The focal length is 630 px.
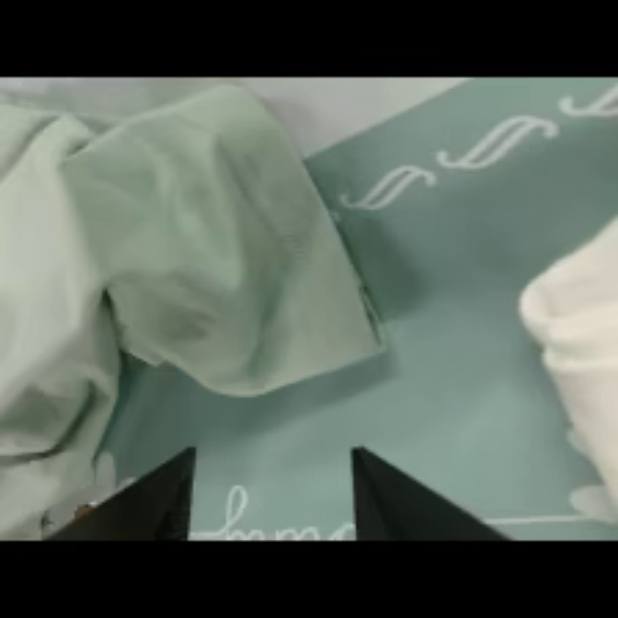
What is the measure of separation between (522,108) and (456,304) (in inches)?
2.38

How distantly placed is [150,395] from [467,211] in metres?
0.17

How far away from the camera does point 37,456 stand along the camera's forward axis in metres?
0.34

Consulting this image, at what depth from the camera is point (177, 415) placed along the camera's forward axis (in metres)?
0.30

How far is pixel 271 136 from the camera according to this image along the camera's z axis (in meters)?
0.22

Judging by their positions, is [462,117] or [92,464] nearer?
[462,117]

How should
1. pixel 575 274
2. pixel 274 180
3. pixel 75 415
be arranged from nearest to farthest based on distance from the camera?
pixel 575 274 → pixel 274 180 → pixel 75 415

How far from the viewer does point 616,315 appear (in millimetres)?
151

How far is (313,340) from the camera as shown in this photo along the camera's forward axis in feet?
0.77

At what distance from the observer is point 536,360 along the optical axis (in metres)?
0.19

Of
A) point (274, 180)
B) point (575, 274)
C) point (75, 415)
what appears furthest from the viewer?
point (75, 415)

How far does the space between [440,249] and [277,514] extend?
14.2 cm

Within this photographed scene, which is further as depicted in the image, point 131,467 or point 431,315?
point 131,467

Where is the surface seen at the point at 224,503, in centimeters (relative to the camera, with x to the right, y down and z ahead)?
(-2.0, 7.6, 29.8)

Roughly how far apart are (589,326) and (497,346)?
0.05 meters

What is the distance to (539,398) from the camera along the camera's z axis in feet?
0.65

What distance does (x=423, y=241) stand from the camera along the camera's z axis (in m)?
0.20

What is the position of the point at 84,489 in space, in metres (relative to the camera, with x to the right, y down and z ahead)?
(-0.104, 0.083, 0.357)

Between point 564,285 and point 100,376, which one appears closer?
point 564,285

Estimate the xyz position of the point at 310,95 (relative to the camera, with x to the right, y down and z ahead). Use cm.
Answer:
(1.4, -8.1, 20.7)

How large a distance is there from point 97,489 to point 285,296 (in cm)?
18.3

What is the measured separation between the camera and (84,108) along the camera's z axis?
0.26m

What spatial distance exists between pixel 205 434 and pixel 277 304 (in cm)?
8.3
